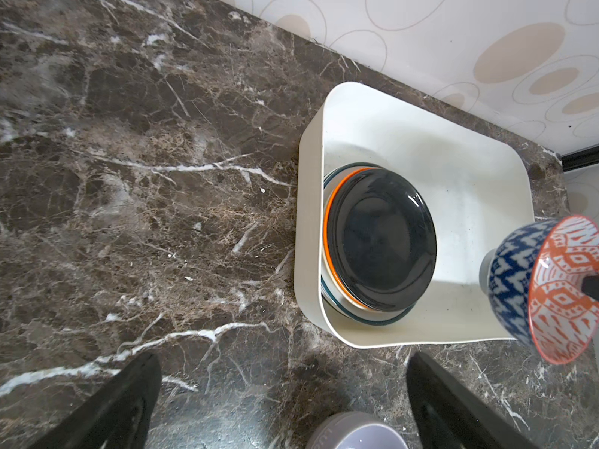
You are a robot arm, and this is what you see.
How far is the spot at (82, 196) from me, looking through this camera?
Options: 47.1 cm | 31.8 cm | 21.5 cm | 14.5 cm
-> 21.5 cm
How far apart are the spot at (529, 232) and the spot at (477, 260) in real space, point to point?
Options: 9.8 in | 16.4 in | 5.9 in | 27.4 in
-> 9.8 in
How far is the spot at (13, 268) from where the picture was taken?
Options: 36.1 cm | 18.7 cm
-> 18.7 cm
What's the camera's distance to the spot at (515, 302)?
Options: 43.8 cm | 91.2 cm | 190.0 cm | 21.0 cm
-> 21.0 cm
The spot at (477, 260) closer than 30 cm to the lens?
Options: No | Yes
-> No
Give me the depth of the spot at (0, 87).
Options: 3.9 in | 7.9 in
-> 7.9 in
